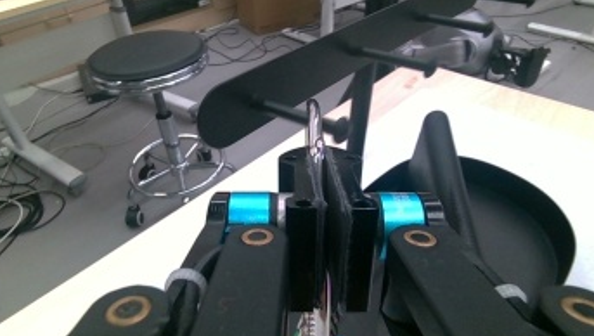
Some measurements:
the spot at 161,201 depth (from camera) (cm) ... 126.6
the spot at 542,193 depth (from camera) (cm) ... 32.0
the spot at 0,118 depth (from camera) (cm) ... 131.4
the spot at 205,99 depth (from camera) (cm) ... 13.0
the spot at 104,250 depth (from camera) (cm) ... 111.3
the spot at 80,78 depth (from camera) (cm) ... 194.4
